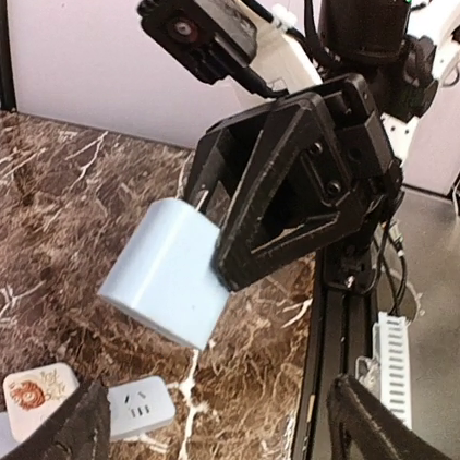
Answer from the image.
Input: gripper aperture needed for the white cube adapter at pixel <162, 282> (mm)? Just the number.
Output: 41
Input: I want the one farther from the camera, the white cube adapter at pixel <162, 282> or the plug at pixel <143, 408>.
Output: plug
